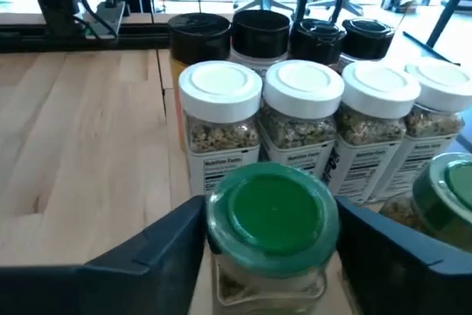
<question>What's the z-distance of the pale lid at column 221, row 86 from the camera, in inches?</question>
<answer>5.8 inches</answer>
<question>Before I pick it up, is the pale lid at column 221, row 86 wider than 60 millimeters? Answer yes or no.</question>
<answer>no</answer>
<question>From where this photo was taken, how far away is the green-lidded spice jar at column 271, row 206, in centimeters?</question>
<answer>9.1 centimeters</answer>
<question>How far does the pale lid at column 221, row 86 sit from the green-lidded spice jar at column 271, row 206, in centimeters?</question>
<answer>7.9 centimeters</answer>
